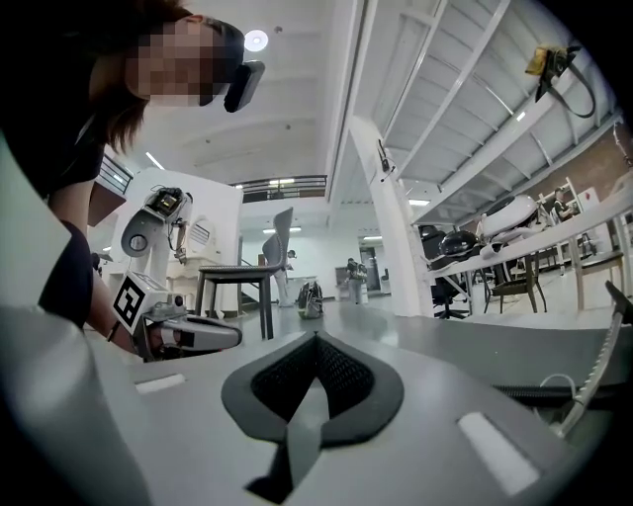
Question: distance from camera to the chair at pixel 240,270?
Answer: In camera coordinates, the chair at pixel 240,270 has a depth of 0.63 metres.

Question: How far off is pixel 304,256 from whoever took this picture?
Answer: Pixel 304,256 appears at a camera distance of 4.71 metres.

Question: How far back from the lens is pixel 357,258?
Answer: The scene depth at pixel 357,258 is 4.89 metres.

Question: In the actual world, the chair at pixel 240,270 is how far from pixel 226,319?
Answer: Measured point to point, the chair at pixel 240,270 and pixel 226,319 are 1.52 metres apart.

